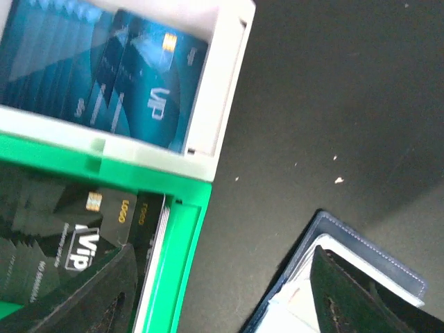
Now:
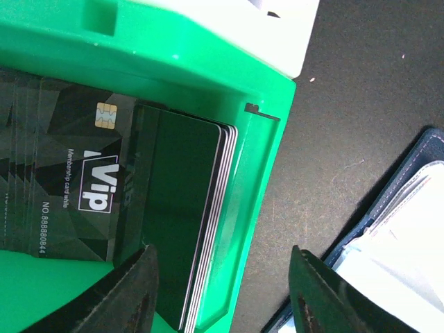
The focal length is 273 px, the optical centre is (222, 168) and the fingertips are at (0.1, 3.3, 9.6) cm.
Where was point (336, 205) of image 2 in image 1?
[261, 268]
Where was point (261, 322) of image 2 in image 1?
out of view
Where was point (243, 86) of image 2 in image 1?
[172, 191]
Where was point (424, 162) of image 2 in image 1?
[318, 234]
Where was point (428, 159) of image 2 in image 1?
[320, 232]
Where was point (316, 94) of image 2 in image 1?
[239, 188]
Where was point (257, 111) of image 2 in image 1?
[182, 203]
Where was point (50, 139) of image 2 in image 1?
[54, 216]
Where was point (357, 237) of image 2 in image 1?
[277, 293]
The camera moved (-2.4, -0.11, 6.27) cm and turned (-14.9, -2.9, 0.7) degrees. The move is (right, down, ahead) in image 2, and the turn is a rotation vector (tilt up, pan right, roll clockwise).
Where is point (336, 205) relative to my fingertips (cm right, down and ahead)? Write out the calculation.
Match in image 1: (261, 268)
Lens distortion: small
Corrected for the turn = (261, 268) rotated by (14.9, 2.9, -0.7) degrees = (273, 193)
Parallax in x = 273 - 336 = -63 px
Pixels from centre = 273 - 222 = 51 px
Depth = (focal length × move right - pixels from centre × move ahead) / parallax = (273 × (-2.4) - 51 × 6.27) / (-63) = (-655.2 - 319.77) / (-63) = -974.97 / (-63) = 15.5 cm
Right of the camera = (x - centre x) × depth / focal length = (336 - 222) × 15.5 / 273 = 6.5 cm
Down from the camera = (y - centre y) × depth / focal length = (205 - 168) × 15.5 / 273 = 2.1 cm
Offset = (right, down, depth) - fingertips = (6.5, 2.1, 15.5) - (0.1, 3.3, 9.6) = (6.4, -1.2, 5.9) cm
Between the fingers? no
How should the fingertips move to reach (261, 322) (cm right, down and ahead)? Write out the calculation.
Match in image 1: out of view, so can't triangulate
Estimated depth ≈ 17.0 cm
Right of the camera = (x - centre x) × depth / focal length = (261 - 222) × 17.0 / 273 = 2.4 cm
Down from the camera = (y - centre y) × depth / focal length = (322 - 168) × 17.0 / 273 = 9.6 cm
Offset = (right, down, depth) - fingertips = (2.4, 9.6, 17.0) - (0.1, 3.3, 9.6) = (2.3, 6.3, 7.4) cm
Between the fingers? no
